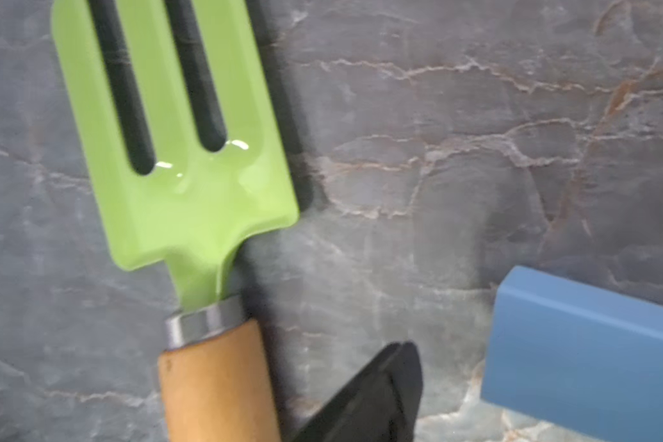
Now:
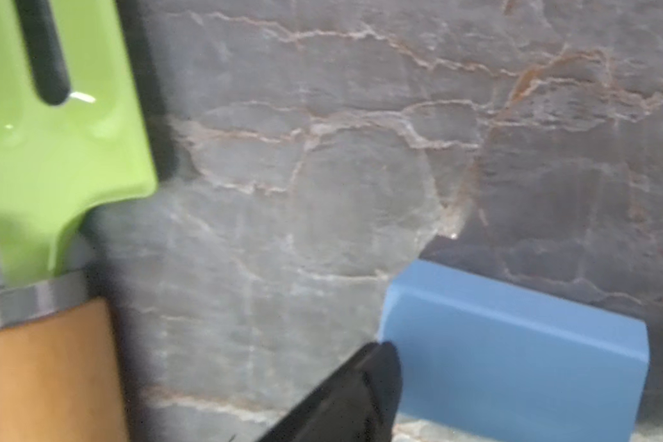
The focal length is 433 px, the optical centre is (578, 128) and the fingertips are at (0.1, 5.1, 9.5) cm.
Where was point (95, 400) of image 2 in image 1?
[257, 410]
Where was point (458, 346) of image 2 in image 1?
[554, 349]
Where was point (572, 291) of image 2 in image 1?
out of view
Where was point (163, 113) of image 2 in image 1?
[299, 151]
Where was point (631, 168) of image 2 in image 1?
out of view
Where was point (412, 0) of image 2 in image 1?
[510, 31]
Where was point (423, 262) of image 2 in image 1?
[522, 268]
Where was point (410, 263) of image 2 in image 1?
[512, 271]
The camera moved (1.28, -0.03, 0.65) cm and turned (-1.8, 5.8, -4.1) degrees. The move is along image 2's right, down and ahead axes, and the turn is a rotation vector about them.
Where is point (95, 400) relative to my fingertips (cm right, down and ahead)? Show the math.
Match in image 1: (257, 410)
Lens distortion: small
Without the rotation = (257, 410) rotated by (1.8, -5.8, 4.1) degrees = (170, 388)
Disparity in x = 170 - 95 = 75 px
Pixels from centre = 170 - 578 = -408 px
Depth = (focal length * move right - pixels from centre * move ahead) / disparity = (433 * 1.28 - (-408) * 0.65) / 75 = (554.24 - (-265.2)) / 75 = 819.44 / 75 = 10.9 cm
Right of the camera ~ -12.2 cm
Down from the camera ~ 6.4 cm
From the fingertips = (right, down, depth) - fingertips = (-12.2, 6.4, 10.9) - (0.1, 5.1, 9.5) = (-12.3, 1.3, 1.4) cm
If I closed now, would that point be between the fingertips? no
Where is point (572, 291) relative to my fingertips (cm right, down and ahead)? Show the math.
Match in image 1: out of view, so can't triangulate
Depth ~ 10.8 cm
Right of the camera ~ -0.1 cm
Down from the camera ~ 3.8 cm
From the fingertips = (right, down, depth) - fingertips = (-0.1, 3.8, 10.8) - (0.1, 5.1, 9.5) = (-0.2, -1.3, 1.3) cm
If I closed now, would that point be between the fingertips? no
